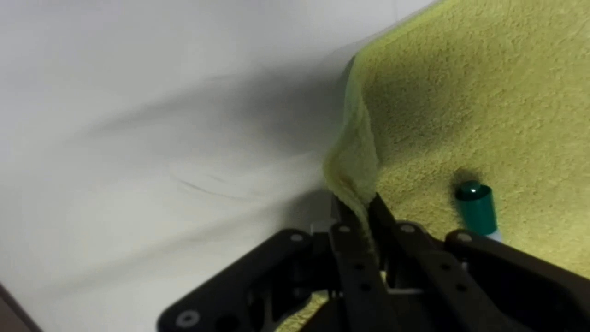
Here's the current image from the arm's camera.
For the point at (558, 222) versus the cloth at (352, 162), the deeper object is the point at (558, 222).
Depth comparison of the point at (556, 103) and the point at (417, 244): the farther is the point at (556, 103).
From the lens, the point at (560, 133) is about one hundred seventy-nine millimetres away.
Going straight from the point at (471, 204) to the cloth at (352, 162) covers seventy-one millimetres.
The z-distance from the camera to the point at (341, 189) is one hundred fifty-one millimetres.
In this image, the depth of the point at (471, 204) is roughly one hundred seventy-seven millimetres.
Between the point at (417, 244) and the point at (556, 103), the distance is one hundred twenty-seven millimetres.
